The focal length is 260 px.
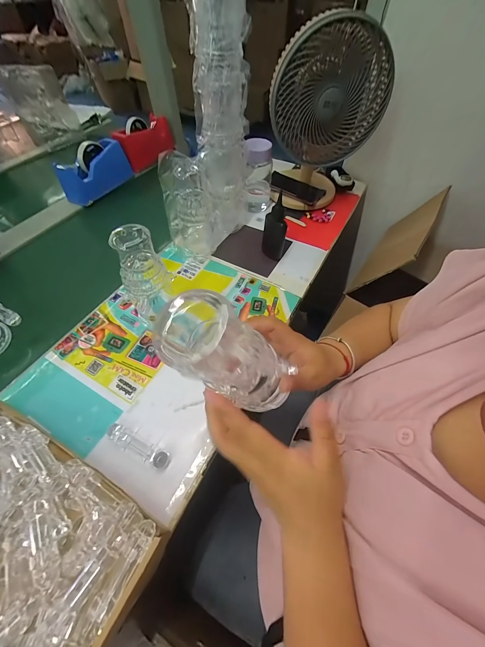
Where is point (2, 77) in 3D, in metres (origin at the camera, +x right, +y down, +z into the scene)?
(-0.862, -0.882, 0.925)

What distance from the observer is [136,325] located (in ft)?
1.575

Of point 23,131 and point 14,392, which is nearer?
point 14,392

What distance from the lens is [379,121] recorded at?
0.518 m

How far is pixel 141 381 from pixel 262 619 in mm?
368

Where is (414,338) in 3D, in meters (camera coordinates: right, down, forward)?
(0.197, 0.017, 0.296)

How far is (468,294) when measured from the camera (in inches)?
9.51

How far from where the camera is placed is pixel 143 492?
1.103 ft

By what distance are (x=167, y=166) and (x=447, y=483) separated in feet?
1.760

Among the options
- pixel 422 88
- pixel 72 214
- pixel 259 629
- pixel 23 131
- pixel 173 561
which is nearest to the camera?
pixel 259 629

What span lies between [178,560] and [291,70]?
868mm

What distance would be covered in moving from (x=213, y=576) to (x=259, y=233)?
0.668m

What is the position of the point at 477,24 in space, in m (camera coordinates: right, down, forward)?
(0.313, -0.397, 0.343)

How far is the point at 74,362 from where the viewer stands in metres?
0.433

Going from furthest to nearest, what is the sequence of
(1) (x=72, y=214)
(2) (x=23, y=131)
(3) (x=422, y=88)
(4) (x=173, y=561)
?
(2) (x=23, y=131), (1) (x=72, y=214), (3) (x=422, y=88), (4) (x=173, y=561)

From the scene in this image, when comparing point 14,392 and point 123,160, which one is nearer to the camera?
point 14,392

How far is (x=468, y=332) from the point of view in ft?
0.752

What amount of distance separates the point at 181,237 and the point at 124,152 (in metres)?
0.400

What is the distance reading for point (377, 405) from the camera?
261 mm

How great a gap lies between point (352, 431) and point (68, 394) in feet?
1.336

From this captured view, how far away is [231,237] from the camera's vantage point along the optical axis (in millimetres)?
633

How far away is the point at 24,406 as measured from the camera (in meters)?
0.388

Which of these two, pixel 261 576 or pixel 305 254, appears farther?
pixel 305 254
